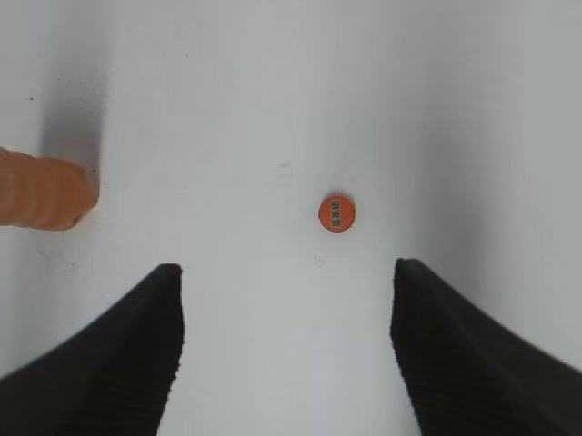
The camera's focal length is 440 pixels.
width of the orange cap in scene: 3 cm.
